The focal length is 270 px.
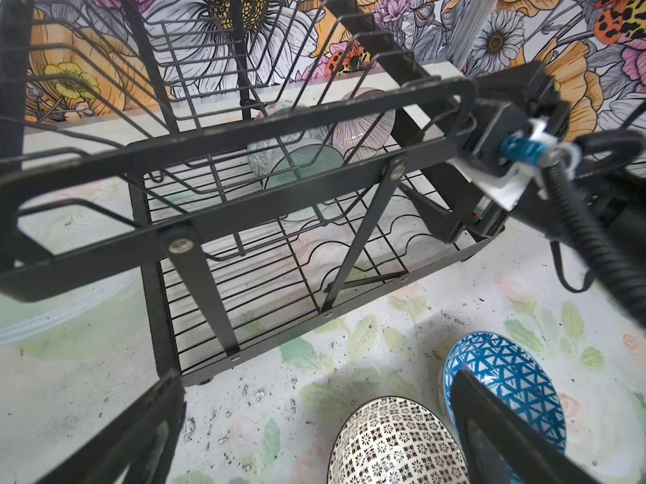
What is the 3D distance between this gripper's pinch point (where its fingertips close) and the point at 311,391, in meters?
0.23

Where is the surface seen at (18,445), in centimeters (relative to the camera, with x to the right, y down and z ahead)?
(-27.2, 17.1, 24.4)

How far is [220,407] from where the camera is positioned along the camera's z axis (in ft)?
0.91

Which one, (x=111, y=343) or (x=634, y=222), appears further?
(x=111, y=343)

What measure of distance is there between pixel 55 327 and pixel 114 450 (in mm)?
333

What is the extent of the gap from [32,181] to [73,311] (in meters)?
0.33

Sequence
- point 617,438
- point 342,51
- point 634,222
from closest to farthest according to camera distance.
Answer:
point 634,222 < point 617,438 < point 342,51

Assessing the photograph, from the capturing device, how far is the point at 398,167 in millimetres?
125

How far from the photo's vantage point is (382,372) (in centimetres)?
31.5

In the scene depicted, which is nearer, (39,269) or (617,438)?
(39,269)

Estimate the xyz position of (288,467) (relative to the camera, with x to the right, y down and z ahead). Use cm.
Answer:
(-3.3, 20.0, 26.5)

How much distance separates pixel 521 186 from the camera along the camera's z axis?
19.6 cm

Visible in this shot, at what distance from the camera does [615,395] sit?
0.34 meters

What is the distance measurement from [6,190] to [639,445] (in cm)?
54.6

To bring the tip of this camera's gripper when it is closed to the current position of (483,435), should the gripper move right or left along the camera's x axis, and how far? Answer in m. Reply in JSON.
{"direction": "right", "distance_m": 0.051}

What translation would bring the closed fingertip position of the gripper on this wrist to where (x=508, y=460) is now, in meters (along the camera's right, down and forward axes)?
(0.051, 0.005, -0.023)

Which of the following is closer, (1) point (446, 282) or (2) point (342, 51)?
(1) point (446, 282)

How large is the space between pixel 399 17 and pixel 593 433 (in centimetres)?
72.1

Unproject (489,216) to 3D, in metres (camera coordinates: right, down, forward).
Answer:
(0.131, -0.019, 0.214)

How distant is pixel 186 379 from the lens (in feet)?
0.78

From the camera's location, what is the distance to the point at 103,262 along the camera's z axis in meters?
0.09

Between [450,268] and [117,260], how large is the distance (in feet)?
1.29

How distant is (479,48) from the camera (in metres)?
0.68

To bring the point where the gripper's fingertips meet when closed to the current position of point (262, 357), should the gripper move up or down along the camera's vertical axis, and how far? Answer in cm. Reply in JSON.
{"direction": "down", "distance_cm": 7.2}

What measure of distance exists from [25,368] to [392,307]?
396mm

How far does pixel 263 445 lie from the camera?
0.884ft

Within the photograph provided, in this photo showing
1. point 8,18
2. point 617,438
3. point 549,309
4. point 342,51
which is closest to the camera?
point 8,18
